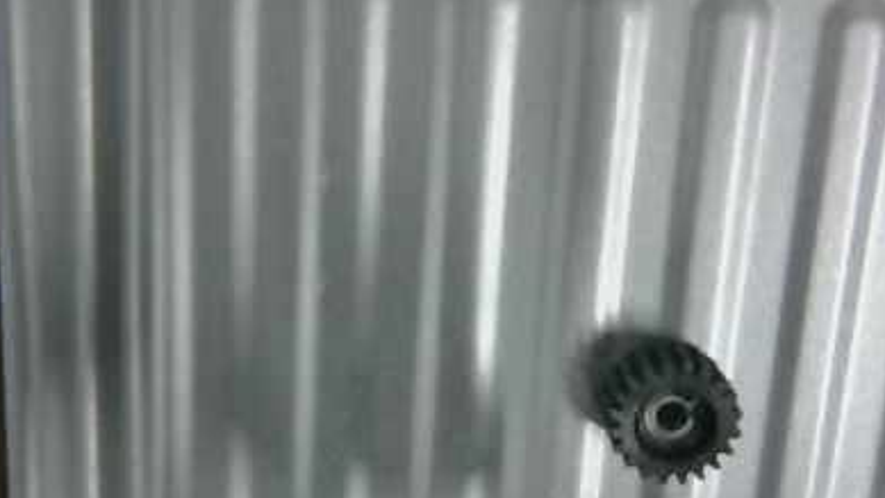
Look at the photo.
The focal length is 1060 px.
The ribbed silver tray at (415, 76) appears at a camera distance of 20cm.
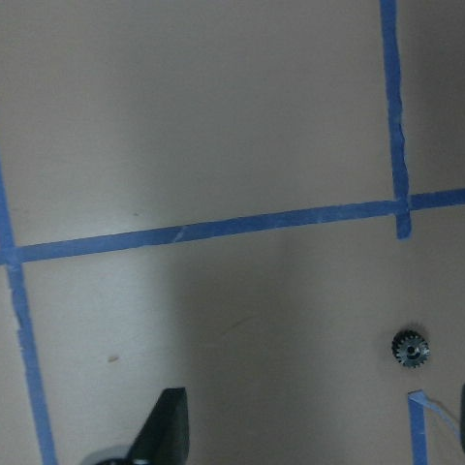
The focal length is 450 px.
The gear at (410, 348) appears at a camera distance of 29cm.
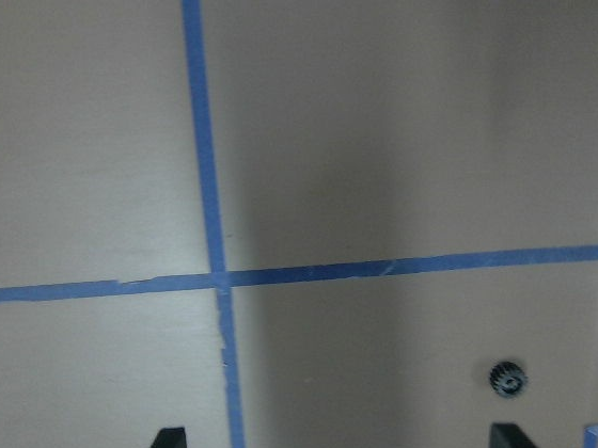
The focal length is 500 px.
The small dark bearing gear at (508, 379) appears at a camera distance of 33cm.
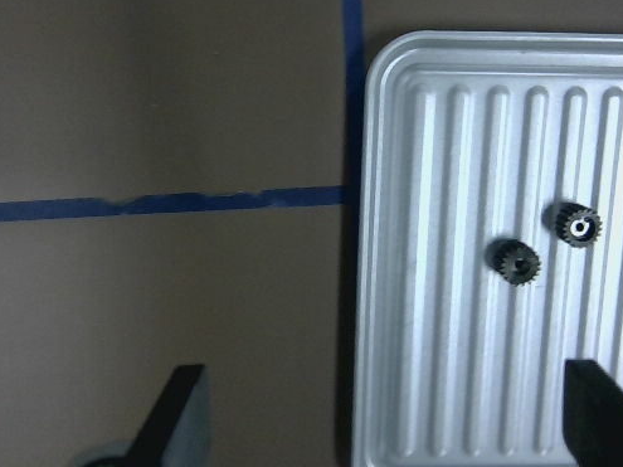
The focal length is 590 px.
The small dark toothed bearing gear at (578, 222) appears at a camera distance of 30cm.
